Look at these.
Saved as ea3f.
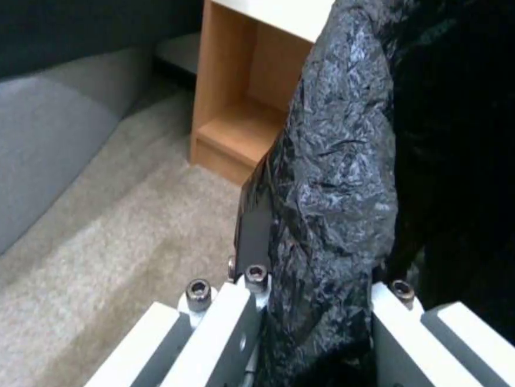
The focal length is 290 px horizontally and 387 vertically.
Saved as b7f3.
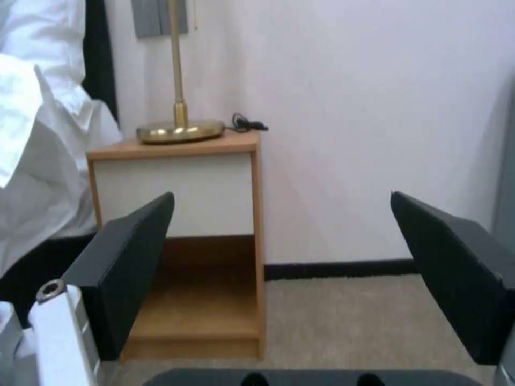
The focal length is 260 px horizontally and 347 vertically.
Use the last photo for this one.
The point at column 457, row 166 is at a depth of 893 mm.
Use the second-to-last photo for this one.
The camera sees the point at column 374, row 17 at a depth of 120 mm.
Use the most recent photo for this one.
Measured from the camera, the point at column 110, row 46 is 836 mm away.
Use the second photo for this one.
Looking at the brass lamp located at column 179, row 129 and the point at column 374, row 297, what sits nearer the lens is the brass lamp located at column 179, row 129.
